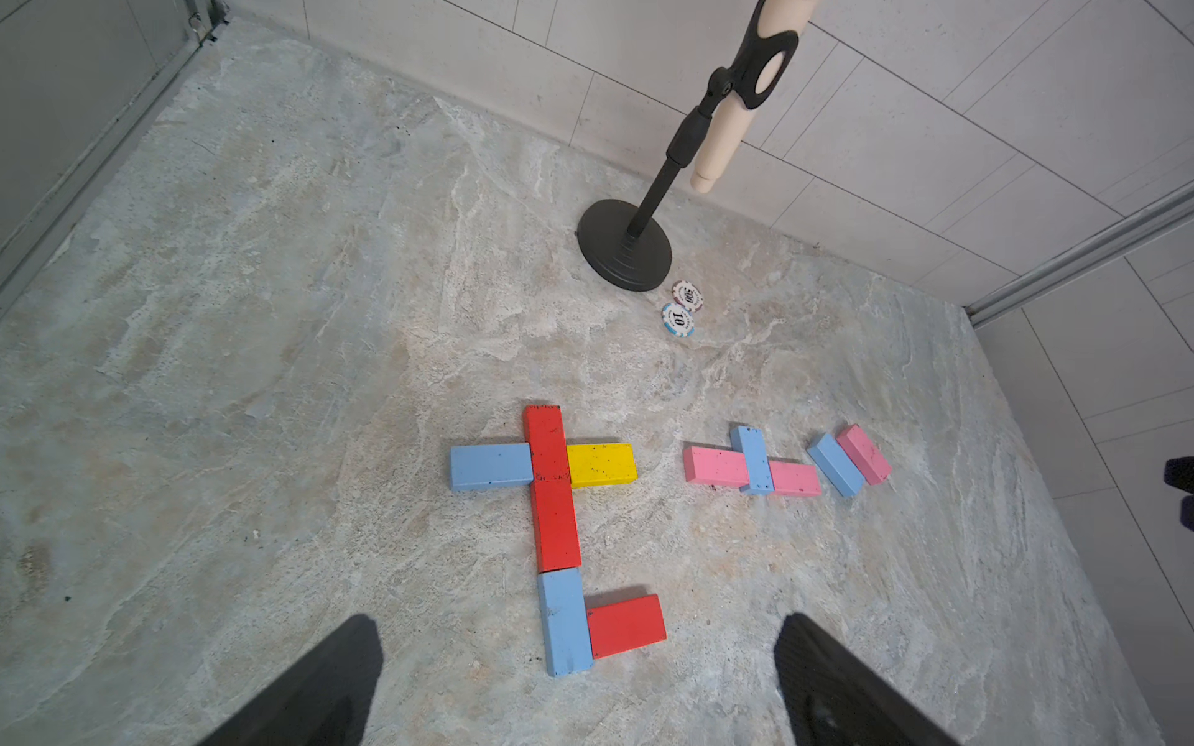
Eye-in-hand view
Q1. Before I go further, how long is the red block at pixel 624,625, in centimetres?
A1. 5.6

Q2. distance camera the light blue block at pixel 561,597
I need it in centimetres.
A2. 28.9

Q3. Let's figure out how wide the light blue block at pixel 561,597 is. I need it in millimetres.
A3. 31

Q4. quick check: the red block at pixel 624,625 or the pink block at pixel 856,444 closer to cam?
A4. red block

